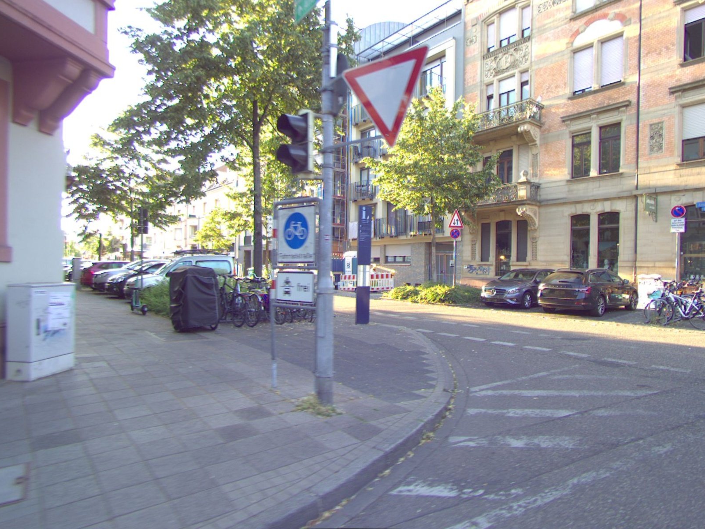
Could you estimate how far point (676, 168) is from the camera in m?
17.0

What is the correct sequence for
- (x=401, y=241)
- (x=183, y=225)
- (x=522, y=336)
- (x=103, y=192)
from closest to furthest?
(x=522, y=336) → (x=103, y=192) → (x=401, y=241) → (x=183, y=225)

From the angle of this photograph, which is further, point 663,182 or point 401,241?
point 401,241

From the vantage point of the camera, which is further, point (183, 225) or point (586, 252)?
point (183, 225)

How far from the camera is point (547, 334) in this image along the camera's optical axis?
31.6 ft

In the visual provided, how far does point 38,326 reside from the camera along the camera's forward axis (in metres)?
4.84

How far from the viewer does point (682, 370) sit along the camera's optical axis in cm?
635

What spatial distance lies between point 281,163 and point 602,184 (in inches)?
761

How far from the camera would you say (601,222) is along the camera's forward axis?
19.5 m

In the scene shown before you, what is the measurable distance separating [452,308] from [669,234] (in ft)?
31.8

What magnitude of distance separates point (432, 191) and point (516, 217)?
6.94 meters

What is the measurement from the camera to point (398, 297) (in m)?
19.0

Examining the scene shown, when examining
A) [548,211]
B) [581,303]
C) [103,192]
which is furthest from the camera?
[103,192]

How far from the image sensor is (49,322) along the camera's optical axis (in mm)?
5008

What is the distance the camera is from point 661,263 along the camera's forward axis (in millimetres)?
17461

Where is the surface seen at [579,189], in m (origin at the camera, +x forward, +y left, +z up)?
(20.10, -10.48, 3.34)

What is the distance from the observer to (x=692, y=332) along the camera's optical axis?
10.7 m

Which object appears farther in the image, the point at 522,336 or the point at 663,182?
the point at 663,182

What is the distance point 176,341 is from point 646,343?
29.1 ft

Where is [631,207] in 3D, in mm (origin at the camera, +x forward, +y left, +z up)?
(18424, -11815, 2317)

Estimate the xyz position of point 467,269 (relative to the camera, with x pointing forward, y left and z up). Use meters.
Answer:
(24.77, -6.57, -0.28)

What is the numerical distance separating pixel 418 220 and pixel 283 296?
24.2 m

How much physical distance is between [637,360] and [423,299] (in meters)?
11.0
